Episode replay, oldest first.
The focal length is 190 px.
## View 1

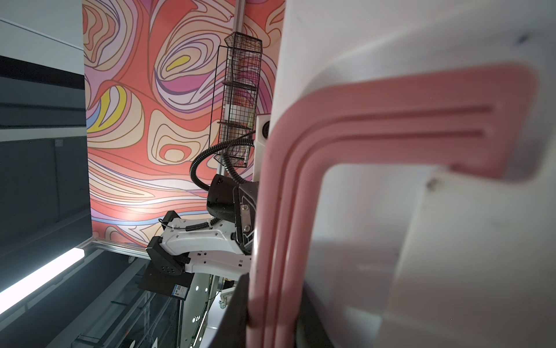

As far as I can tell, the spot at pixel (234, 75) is seventy centimetres from the camera.
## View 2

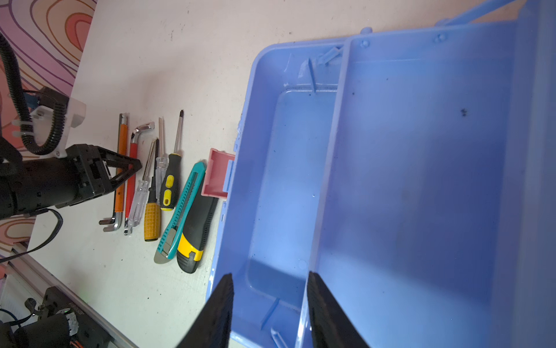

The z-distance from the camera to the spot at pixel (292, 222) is twenty-four centimetres.
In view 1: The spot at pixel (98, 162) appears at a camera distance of eighty-two centimetres.
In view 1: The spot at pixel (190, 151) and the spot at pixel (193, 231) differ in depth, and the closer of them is the spot at pixel (193, 231).
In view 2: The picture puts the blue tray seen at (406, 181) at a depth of fourteen centimetres.
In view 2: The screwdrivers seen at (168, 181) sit thirty centimetres from the camera.
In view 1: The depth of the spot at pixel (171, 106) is seventy-five centimetres.
